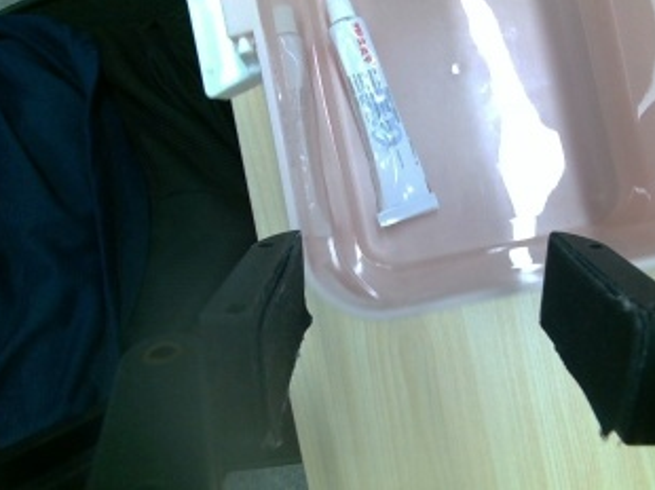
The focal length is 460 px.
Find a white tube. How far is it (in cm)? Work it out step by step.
Pixel: (381, 119)
Opposite edges: (358, 18), (409, 217)
Size in the image = √((409 − 358)² + (217 − 18)²) = 205 px
Physical size ≈ 10.9 cm
Distance from the camera = focal length × physical size / size in the image = 460 × 10.9 / 205 = 24.5 cm
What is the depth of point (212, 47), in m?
0.16
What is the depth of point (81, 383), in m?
0.32
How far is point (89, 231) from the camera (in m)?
0.30
